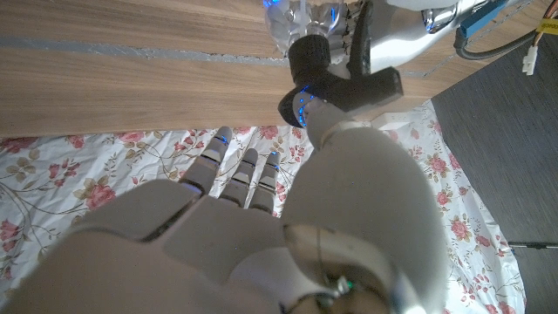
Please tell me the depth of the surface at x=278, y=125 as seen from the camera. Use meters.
Its depth is about 0.645 meters.
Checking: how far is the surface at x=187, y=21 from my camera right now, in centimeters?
I'd estimate 27.0 centimeters.
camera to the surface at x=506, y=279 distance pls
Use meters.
The depth is 0.743 meters.
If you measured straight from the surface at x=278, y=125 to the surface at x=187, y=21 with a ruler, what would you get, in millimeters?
Approximately 399 millimeters.
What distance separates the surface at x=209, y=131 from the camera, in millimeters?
I'd estimate 566 millimeters.
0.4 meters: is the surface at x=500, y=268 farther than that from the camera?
Yep.
